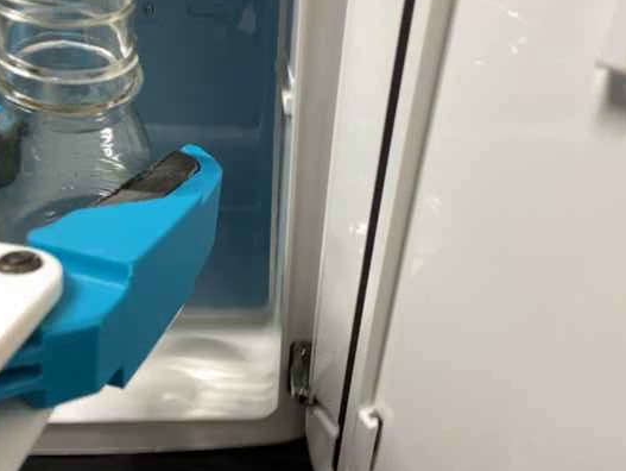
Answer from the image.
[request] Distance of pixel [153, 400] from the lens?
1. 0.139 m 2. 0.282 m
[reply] 2.
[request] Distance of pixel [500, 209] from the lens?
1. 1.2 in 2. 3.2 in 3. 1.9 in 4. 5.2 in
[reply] 4.
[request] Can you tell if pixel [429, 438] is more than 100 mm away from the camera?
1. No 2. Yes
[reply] 2.
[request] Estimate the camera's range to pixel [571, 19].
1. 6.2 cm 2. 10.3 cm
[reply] 2.
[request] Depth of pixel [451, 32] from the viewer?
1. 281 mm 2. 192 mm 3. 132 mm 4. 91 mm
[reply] 3.
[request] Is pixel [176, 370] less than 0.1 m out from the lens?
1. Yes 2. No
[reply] 2.
